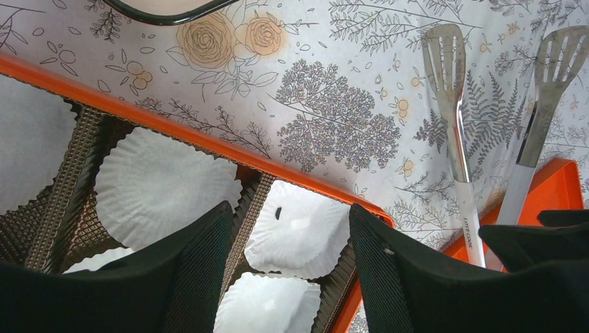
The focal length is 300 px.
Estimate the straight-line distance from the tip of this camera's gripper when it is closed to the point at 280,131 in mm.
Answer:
104

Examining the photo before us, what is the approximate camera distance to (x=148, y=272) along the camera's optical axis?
0.222 ft

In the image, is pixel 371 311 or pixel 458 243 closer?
pixel 371 311

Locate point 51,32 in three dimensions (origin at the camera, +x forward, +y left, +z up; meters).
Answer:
(0.175, 0.145, 0.082)

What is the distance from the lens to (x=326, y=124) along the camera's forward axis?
0.253m

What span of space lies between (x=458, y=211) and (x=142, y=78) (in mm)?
337

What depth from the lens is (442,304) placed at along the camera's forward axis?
5.6 cm

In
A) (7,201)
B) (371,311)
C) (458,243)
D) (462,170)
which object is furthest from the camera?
(458,243)

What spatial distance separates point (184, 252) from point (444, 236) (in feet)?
1.071

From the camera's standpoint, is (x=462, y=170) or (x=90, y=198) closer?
(x=90, y=198)

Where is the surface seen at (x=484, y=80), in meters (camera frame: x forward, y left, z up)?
(0.305, -0.194, 0.093)

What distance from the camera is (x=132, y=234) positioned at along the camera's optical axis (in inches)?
8.23

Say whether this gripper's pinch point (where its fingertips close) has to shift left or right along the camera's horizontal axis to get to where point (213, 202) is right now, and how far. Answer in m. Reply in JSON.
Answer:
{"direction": "left", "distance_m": 0.061}

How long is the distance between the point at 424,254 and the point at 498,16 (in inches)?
12.47

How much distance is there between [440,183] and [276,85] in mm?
205

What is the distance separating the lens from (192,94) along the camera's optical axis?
211 millimetres

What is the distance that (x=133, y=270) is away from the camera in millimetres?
69

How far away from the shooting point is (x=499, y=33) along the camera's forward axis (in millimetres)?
297

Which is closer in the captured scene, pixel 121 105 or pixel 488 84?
pixel 121 105

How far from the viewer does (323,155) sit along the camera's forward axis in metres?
0.259

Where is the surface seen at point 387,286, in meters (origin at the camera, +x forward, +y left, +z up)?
(0.089, -0.028, -0.035)

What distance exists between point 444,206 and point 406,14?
0.656ft

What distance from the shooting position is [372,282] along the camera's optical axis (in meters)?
0.106

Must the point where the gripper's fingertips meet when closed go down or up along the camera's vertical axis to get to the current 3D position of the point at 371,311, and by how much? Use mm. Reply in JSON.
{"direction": "down", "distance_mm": 34}

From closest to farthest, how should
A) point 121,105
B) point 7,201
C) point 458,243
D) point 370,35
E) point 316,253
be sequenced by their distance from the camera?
point 121,105
point 7,201
point 370,35
point 316,253
point 458,243

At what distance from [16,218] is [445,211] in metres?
0.371

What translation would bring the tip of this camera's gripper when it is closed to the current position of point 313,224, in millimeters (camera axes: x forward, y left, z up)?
(121, -18, -31)
